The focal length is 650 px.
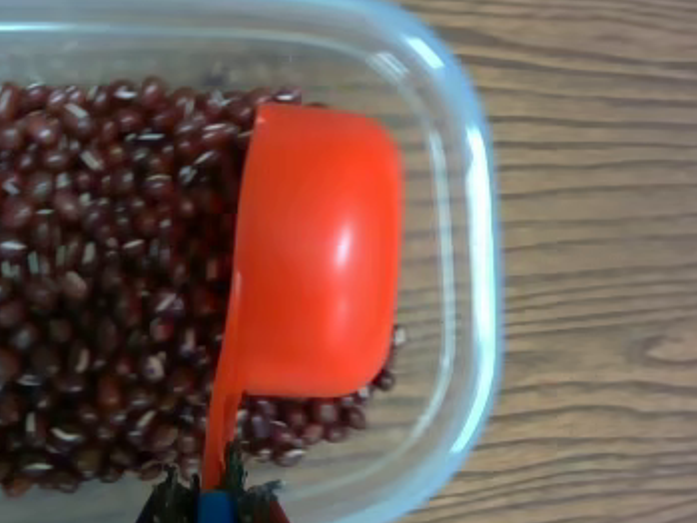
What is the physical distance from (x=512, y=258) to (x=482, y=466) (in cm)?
7.8

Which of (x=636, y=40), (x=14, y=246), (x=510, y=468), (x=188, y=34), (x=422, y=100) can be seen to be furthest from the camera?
(x=636, y=40)

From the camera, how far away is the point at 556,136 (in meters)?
0.265

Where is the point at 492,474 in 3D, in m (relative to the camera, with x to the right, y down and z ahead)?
(0.052, 0.079, 0.251)

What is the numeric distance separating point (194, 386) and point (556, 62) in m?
0.194

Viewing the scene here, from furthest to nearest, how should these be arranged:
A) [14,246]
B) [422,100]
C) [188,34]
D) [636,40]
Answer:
[636,40] → [188,34] → [422,100] → [14,246]

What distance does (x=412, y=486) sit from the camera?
145 millimetres

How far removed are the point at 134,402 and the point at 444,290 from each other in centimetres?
13.2

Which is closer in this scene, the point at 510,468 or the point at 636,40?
the point at 510,468

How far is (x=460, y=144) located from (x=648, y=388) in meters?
0.187

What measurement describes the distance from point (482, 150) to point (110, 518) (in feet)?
0.474

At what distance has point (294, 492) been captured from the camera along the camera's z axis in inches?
8.26

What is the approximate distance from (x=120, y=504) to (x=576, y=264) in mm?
190

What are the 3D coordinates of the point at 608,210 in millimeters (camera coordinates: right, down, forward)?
(100, -20, 278)

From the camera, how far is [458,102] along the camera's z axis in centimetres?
14.8

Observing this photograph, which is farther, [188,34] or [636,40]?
[636,40]

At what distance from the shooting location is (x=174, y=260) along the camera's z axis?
0.479 feet

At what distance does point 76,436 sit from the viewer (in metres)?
0.133

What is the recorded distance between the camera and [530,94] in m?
0.258

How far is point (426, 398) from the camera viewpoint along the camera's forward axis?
0.237m

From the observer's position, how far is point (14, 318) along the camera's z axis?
0.421ft

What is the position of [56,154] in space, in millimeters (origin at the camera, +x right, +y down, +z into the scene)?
(-65, -24, 137)

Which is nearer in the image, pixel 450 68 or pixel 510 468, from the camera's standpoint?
pixel 450 68
